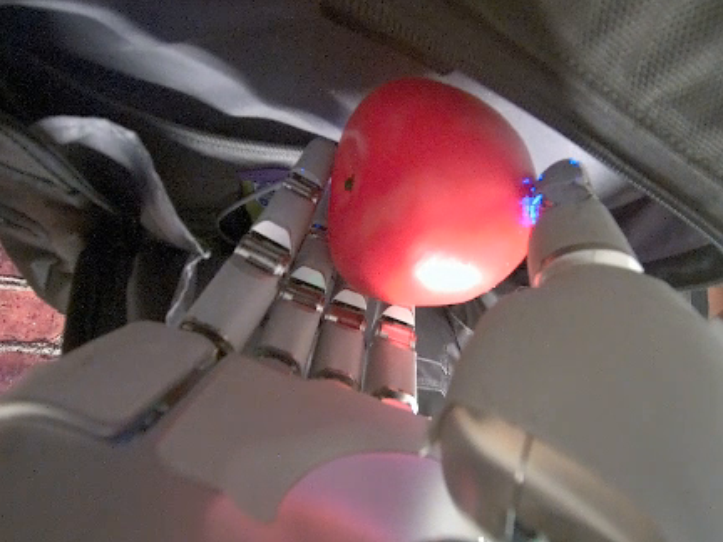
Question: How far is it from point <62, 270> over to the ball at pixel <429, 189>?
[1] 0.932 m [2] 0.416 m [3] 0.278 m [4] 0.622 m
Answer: 3

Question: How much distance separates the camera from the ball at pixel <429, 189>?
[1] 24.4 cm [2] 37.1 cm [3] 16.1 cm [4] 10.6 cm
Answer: 4

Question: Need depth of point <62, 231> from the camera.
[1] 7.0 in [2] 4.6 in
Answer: 1

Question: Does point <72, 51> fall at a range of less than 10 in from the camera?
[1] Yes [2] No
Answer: 1

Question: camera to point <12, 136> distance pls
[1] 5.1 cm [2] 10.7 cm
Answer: 2

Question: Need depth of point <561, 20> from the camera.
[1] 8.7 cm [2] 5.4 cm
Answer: 1

